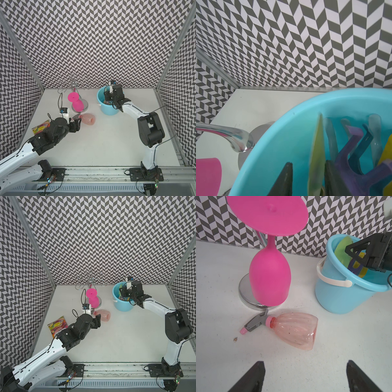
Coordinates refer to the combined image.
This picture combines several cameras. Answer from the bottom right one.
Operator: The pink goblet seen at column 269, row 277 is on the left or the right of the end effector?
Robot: I'm going with left.
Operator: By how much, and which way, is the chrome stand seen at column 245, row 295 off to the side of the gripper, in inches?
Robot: Maybe 6.2 in left.
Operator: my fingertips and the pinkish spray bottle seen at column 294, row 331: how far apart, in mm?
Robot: 177 mm, roughly.
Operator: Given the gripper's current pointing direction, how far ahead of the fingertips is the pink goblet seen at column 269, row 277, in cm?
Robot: Still 11.4 cm.
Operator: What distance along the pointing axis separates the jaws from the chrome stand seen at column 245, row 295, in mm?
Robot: Still 246 mm.
